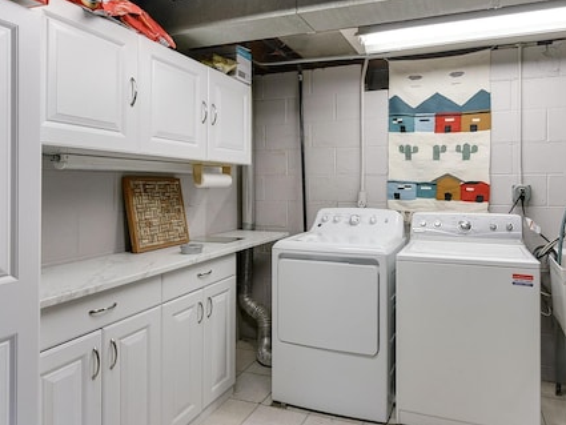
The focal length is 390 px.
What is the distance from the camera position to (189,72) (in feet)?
7.47

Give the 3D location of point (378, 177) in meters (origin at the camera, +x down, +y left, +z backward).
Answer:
(-0.26, -0.73, -2.88)

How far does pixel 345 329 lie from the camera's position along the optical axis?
221 cm

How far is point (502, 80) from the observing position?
95.4 inches

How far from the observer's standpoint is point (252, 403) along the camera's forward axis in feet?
8.25

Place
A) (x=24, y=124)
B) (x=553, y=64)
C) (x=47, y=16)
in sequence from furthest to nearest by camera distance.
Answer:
(x=553, y=64), (x=47, y=16), (x=24, y=124)

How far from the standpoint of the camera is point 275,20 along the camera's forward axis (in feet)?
6.44

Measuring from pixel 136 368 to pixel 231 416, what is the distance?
2.53 feet

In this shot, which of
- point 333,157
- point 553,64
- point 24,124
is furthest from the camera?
point 333,157

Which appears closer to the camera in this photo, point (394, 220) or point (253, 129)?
point (394, 220)

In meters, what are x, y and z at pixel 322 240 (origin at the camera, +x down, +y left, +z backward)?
(0.19, -0.29, -2.71)

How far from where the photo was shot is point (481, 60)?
246 cm

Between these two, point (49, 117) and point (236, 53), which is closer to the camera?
point (49, 117)

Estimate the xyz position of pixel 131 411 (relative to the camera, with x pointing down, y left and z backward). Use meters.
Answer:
(0.85, 0.64, -1.87)

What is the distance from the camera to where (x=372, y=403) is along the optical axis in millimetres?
2189

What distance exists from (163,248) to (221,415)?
102 centimetres

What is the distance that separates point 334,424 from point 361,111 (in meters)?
2.07

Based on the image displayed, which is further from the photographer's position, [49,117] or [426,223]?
[426,223]

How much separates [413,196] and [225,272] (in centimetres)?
139

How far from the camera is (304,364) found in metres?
2.37

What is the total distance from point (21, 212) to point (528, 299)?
2055 mm

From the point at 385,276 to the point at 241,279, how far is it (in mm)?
1499

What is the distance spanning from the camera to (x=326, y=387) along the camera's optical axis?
2301 mm
